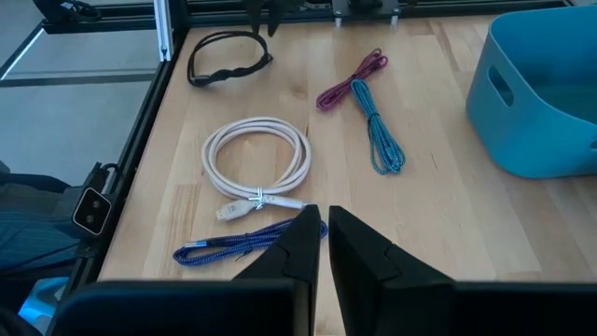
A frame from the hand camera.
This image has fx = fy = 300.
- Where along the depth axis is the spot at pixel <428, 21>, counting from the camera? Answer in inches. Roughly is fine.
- Roughly 23 inches.
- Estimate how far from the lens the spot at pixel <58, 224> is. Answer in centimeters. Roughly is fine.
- Estimated at 31 centimeters.
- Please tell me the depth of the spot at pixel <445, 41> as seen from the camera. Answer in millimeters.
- I'd say 540 millimeters.
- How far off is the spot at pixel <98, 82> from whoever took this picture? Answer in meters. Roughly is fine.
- 1.86 meters from the camera.
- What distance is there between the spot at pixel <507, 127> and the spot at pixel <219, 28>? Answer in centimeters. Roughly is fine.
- The distance is about 52 centimeters.
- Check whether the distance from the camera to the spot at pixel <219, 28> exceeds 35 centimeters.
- Yes.
